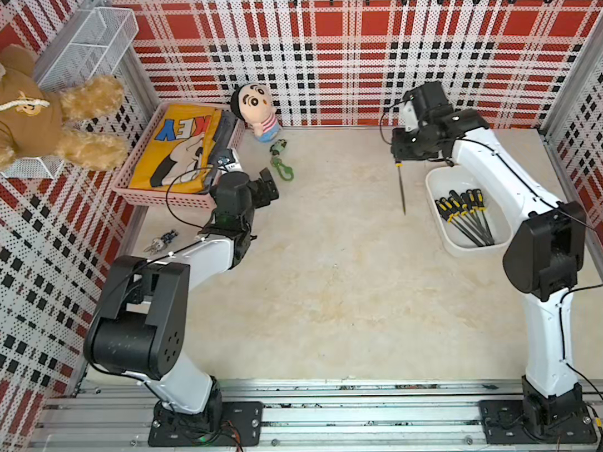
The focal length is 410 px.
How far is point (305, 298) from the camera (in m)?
0.91
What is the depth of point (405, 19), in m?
1.01
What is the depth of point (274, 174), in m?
1.14
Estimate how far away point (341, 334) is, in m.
0.86
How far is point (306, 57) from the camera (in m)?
1.10
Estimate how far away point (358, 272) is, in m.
0.96
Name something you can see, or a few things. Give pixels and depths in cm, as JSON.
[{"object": "green keychain toy", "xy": [286, 172], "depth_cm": 114.0}, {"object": "cartoon boy plush doll", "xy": [255, 104], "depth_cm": 110.2}]
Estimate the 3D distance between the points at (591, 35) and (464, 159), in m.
0.65
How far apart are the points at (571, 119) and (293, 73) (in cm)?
81.3
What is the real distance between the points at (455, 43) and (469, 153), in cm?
54.0
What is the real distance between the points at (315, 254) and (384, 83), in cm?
53.0
